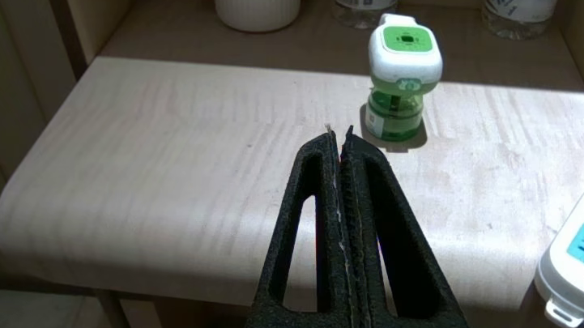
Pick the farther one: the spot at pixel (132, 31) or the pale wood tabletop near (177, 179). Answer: spot at pixel (132, 31)
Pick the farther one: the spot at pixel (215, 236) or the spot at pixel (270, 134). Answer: spot at pixel (270, 134)
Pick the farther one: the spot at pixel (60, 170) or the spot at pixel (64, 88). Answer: spot at pixel (64, 88)
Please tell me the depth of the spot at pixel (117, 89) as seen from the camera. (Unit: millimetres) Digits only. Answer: 479
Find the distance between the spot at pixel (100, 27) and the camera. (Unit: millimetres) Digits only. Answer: 517
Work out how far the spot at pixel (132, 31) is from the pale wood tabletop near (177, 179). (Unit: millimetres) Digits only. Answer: 228
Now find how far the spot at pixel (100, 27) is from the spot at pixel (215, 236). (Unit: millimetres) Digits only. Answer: 271
